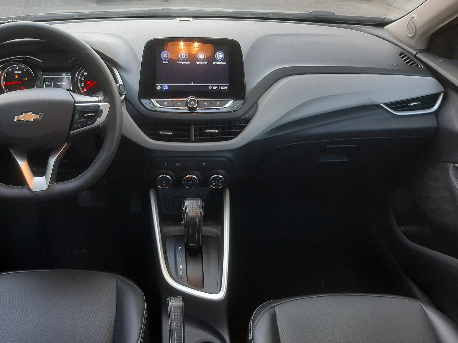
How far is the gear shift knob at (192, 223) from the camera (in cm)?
104.5
